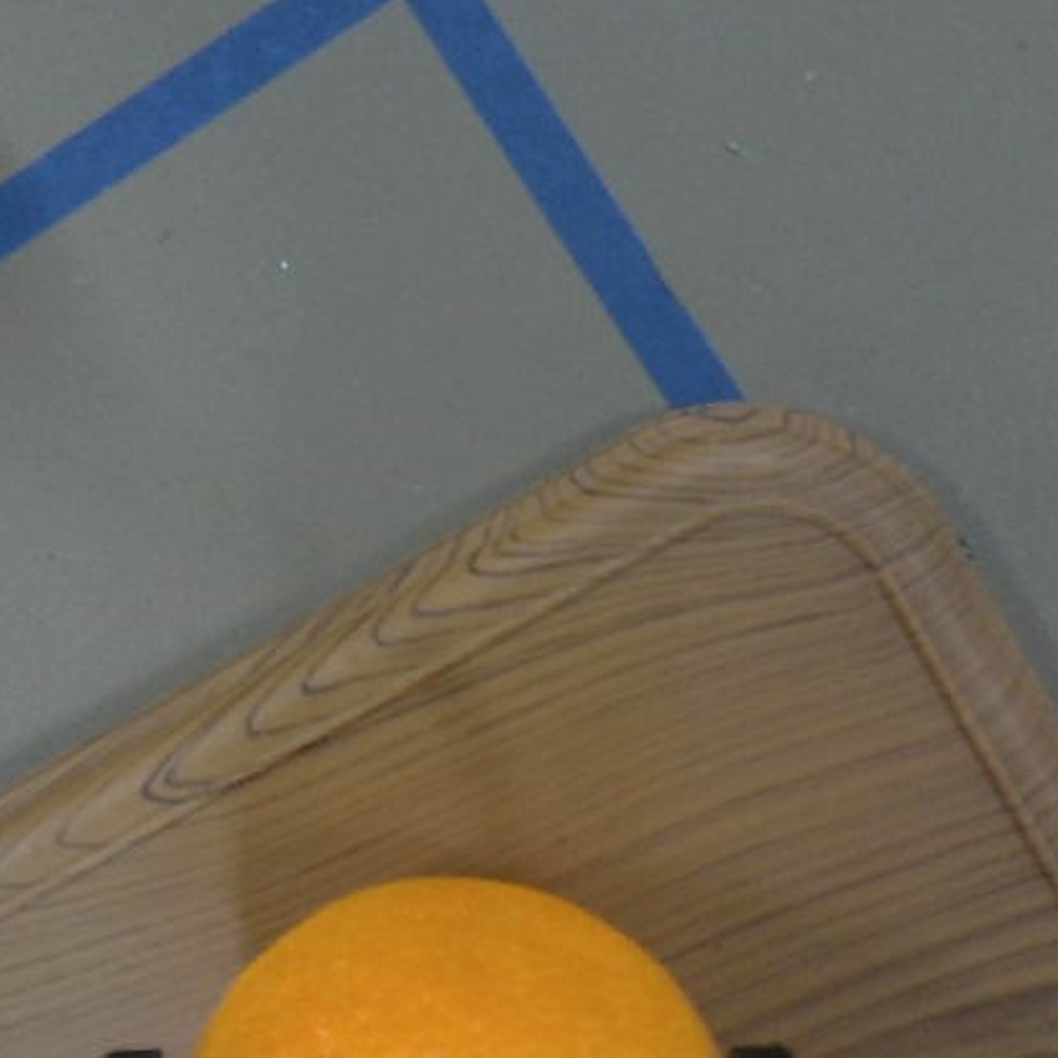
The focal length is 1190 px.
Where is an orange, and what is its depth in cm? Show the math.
Pixel: (412, 967)
Endpoints: (246, 967), (663, 967)
Span in the image = 663 − 246 = 417 px
Actual span ≈ 5.2 cm
Depth = focal length × actual span / span in the image = 1190 × 5.2 / 417 = 14.8 cm
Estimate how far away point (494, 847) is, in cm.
16.6
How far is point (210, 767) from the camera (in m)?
0.170
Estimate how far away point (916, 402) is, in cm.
17.5
